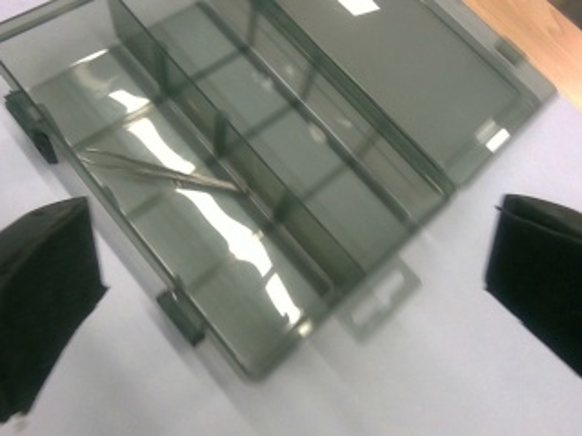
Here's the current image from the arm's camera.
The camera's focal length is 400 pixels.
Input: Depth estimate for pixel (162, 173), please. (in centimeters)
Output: 20.8
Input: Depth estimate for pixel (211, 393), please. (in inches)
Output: 7.1
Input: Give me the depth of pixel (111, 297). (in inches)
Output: 7.3
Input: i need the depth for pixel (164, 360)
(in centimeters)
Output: 18.1
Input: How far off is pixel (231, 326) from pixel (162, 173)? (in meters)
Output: 0.088
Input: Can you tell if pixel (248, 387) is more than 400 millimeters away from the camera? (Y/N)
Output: N
